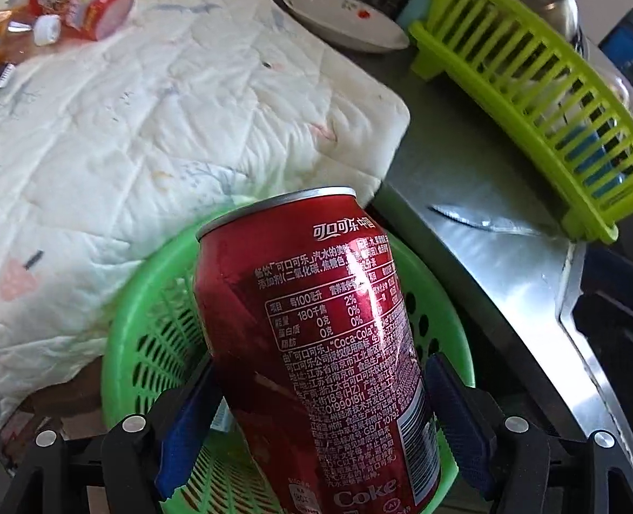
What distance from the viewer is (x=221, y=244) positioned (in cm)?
9.2

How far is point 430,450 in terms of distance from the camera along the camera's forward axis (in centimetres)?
9.2

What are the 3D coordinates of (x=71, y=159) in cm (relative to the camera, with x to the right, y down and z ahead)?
(-15.9, -6.4, 16.6)

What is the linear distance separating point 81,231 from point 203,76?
162 mm

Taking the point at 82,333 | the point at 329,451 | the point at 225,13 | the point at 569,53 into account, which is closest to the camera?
the point at 329,451

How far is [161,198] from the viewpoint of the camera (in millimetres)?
181

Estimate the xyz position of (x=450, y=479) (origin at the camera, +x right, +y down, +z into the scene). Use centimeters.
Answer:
(9.8, 16.4, 19.0)

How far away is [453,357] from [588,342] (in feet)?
0.639

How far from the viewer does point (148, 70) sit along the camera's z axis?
22.1 cm

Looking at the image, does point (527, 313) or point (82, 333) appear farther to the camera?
point (527, 313)

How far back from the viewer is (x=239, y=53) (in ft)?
0.874

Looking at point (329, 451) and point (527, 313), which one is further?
point (527, 313)

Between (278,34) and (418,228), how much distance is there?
0.832 ft

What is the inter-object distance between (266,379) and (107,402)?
135 mm

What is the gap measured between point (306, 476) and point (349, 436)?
19 millimetres

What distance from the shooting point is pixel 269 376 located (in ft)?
0.276

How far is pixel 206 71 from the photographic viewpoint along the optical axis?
240 millimetres

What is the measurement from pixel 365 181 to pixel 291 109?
0.083m

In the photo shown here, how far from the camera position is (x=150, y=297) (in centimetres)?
19.4

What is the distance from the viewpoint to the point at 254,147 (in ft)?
0.719

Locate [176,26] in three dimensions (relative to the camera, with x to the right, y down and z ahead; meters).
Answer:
(-0.148, -0.242, 0.264)

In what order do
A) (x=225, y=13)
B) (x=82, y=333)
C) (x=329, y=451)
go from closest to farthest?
(x=329, y=451)
(x=82, y=333)
(x=225, y=13)
